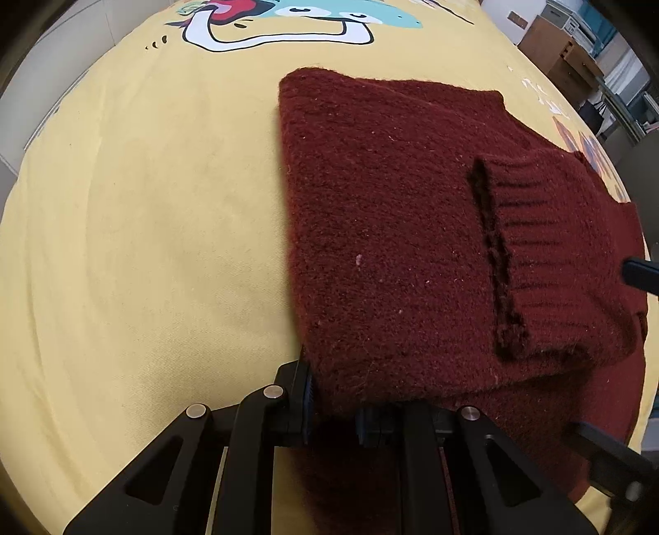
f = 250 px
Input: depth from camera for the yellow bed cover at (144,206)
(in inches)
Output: 4.4
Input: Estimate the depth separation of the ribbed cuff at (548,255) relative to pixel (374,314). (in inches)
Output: 0.8
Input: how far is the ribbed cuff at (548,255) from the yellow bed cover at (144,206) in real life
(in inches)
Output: 9.3
